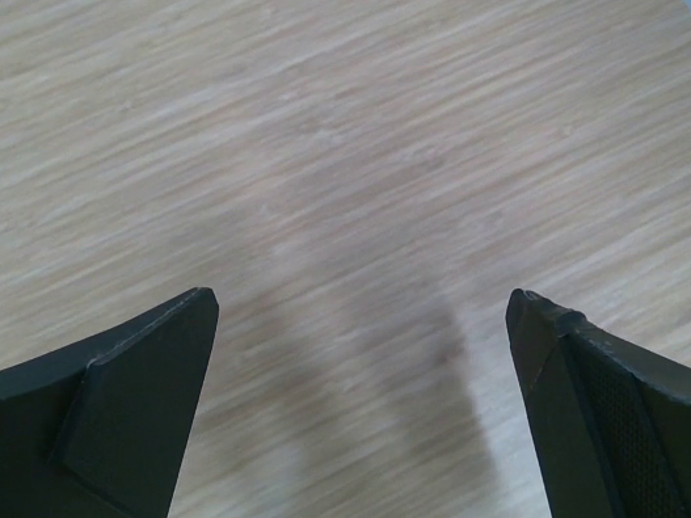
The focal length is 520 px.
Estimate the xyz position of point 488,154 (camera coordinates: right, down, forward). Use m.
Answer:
(0.061, -0.045, 0.215)

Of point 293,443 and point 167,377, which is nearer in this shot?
point 167,377

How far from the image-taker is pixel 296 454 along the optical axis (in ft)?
0.62

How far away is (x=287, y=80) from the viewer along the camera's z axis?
0.23 meters

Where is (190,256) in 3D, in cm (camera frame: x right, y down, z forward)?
(-6.2, -0.1, 21.0)

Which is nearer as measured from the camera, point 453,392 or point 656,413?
point 656,413

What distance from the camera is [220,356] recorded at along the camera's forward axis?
19.9cm

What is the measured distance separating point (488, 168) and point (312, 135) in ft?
0.25

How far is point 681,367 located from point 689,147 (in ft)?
0.54

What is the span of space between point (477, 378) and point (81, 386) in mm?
143

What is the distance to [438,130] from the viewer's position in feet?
0.72

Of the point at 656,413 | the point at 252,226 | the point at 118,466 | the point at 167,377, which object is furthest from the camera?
the point at 252,226

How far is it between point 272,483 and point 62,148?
0.17 meters

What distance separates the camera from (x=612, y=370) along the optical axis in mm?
89

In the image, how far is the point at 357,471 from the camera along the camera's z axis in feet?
0.61

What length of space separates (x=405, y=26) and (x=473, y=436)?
0.588 feet

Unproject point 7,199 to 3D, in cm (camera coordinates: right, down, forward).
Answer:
(-14.2, -2.5, 22.0)

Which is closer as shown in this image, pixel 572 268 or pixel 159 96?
pixel 572 268

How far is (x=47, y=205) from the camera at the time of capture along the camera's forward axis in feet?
0.72

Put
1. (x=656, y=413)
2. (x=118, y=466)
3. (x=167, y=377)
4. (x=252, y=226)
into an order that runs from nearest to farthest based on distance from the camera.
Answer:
(x=656, y=413), (x=118, y=466), (x=167, y=377), (x=252, y=226)

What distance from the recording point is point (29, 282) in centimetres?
21.0

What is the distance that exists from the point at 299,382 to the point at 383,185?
0.09 m

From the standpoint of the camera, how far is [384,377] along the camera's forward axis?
0.19m
